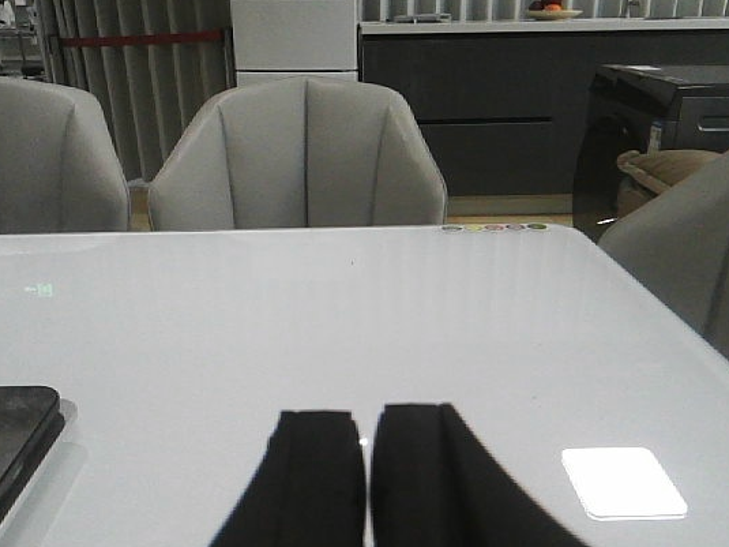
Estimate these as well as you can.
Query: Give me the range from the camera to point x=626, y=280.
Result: 70.7 centimeters
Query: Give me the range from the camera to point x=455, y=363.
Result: 55.0 centimeters
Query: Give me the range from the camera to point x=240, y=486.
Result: 41.1 centimeters
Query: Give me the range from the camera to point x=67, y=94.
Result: 112.0 centimeters
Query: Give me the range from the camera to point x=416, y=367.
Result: 54.3 centimeters
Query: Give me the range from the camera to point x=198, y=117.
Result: 112.2 centimeters
